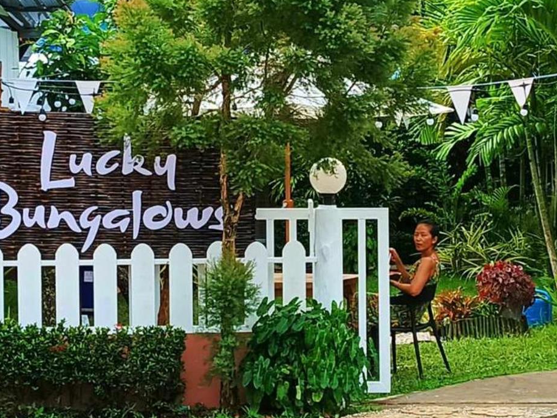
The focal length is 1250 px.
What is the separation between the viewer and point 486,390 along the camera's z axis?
9482mm

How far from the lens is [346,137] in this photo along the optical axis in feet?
27.0

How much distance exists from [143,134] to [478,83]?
5.70 meters

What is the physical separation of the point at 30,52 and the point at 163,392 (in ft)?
15.9

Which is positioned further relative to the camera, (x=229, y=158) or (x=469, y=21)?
(x=469, y=21)

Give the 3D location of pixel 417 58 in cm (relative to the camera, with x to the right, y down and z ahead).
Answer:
(94, -101, 841)

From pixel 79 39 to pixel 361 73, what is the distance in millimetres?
4173

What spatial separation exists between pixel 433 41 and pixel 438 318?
160 inches

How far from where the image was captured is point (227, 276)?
813cm

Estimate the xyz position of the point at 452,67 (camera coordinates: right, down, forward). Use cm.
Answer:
(210, -171, 1498)

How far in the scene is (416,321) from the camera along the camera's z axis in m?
10.5

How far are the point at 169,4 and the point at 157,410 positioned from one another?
268 centimetres

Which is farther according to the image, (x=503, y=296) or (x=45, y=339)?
(x=503, y=296)

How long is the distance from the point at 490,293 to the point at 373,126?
4.69 m

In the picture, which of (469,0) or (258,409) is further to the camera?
(469,0)

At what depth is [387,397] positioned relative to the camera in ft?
30.0

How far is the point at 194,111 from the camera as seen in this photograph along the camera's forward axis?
824cm

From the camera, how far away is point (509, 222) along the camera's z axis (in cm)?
1775

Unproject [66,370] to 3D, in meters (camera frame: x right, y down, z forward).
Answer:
(-1.38, 1.05, 8.16)

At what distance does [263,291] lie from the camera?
28.2 feet

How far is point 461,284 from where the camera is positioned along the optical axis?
55.0 feet
